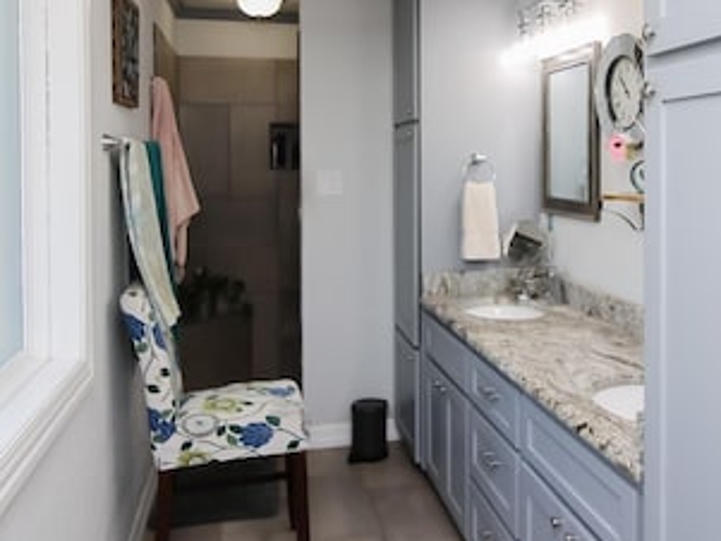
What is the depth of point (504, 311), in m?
2.842
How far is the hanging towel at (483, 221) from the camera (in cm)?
306.8
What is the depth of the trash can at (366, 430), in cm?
336.7
